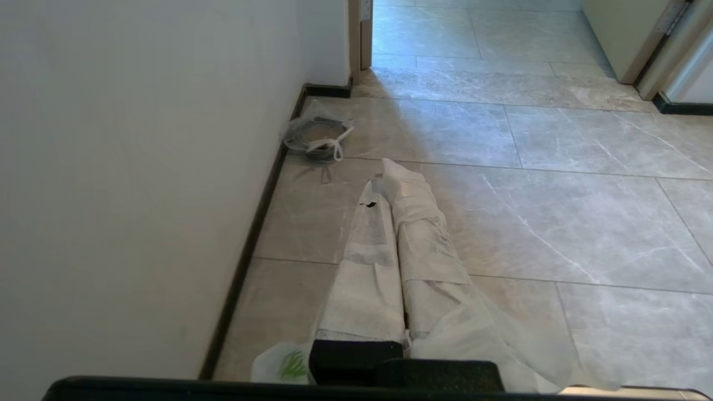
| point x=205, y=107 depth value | 66.7cm |
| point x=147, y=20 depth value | 49.6cm |
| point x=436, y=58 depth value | 164.1cm |
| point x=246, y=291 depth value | 86.8cm |
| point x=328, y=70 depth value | 136.5cm |
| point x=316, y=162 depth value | 117.1cm |
